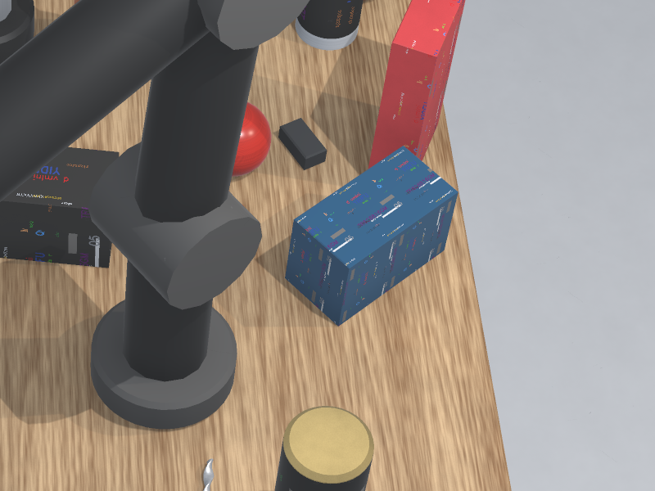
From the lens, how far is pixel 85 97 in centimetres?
135.1

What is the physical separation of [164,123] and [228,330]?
0.29m

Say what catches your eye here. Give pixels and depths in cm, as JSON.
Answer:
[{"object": "box", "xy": [417, 78], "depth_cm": 176.5}]

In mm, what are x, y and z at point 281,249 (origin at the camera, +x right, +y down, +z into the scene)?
(-39, 3, 1826)

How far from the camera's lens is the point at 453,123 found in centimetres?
317.7

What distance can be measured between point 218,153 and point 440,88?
1.329 feet

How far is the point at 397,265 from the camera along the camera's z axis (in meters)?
1.79

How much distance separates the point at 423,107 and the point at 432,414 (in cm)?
25.3

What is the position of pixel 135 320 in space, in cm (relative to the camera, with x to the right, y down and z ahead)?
(-14.5, 5.7, 164.3)

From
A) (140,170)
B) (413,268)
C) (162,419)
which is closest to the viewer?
(140,170)

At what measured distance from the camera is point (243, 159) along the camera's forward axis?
1832mm

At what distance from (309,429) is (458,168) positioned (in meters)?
1.58

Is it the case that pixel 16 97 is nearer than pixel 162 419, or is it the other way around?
pixel 16 97

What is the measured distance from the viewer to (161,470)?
5.509ft

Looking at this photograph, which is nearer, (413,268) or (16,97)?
(16,97)

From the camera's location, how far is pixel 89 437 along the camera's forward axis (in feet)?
5.55

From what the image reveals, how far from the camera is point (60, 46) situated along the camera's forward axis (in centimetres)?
134.9

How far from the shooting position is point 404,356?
1.77 meters
